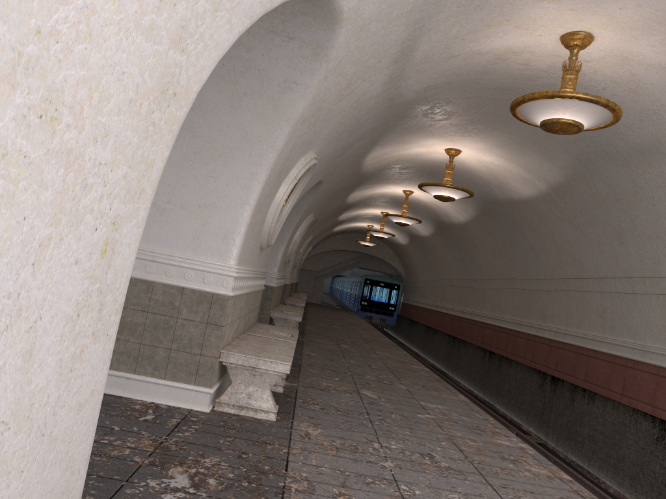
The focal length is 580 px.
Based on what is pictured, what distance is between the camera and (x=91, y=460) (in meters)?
3.25

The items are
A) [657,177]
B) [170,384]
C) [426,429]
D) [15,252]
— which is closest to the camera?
[15,252]

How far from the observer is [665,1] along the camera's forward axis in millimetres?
4691

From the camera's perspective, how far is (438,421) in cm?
618

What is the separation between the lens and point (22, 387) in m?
1.44

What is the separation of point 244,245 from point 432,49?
8.49 feet

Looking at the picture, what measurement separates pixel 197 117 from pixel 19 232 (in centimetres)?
351

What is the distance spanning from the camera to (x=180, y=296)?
4.81 meters

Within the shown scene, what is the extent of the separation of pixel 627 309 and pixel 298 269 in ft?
54.0

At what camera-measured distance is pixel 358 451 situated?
4464 millimetres

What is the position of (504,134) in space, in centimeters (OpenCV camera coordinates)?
(264, -177, 890)

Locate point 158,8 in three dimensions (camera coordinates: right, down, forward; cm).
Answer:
(-48, -67, 159)

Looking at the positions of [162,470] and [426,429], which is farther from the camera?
[426,429]

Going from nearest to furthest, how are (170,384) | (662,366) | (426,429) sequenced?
(170,384)
(426,429)
(662,366)

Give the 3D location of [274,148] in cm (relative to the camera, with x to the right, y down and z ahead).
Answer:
(-48, -82, 469)

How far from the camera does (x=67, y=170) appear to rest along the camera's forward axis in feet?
4.59

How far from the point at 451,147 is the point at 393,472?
7.19m

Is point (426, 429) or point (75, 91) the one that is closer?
point (75, 91)

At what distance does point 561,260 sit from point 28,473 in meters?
10.8

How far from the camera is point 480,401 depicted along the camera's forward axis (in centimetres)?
1449

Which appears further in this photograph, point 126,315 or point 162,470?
point 126,315

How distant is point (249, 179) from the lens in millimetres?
4802

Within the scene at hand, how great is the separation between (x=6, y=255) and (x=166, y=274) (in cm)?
365
